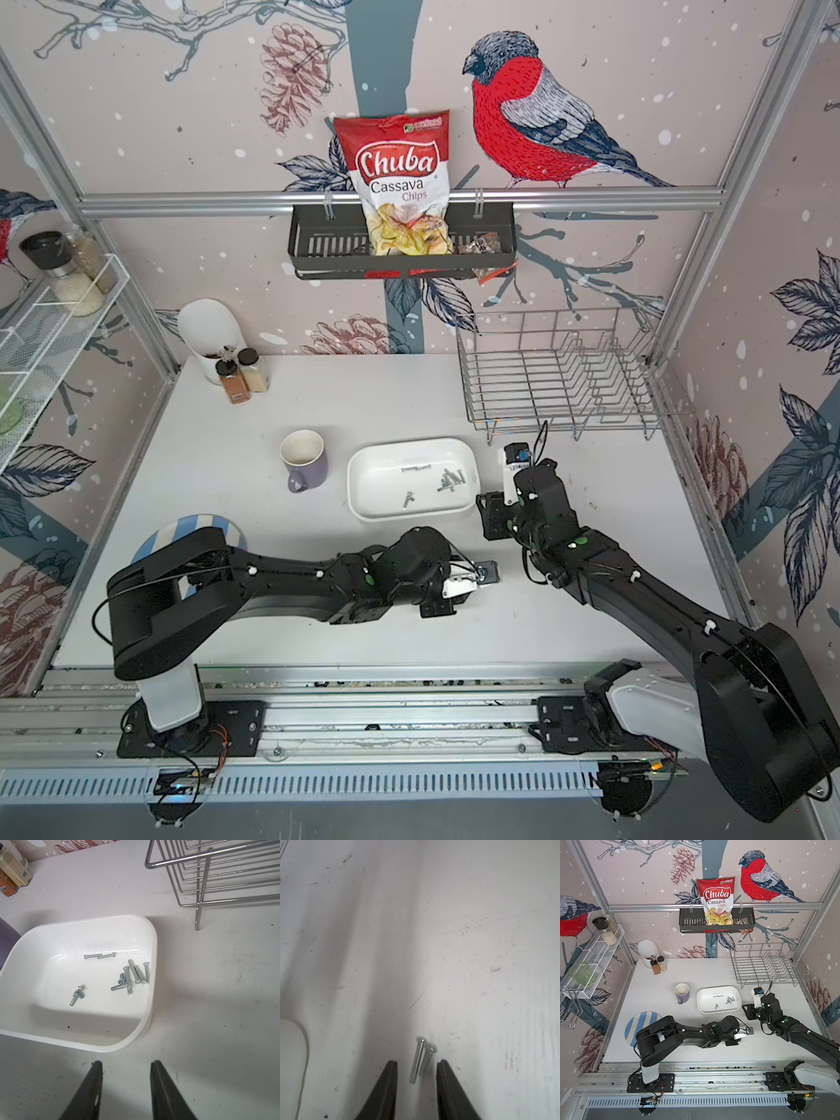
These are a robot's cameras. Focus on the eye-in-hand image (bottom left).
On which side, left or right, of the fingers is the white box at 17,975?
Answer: left
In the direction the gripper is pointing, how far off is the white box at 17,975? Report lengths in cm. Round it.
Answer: 17 centimetres
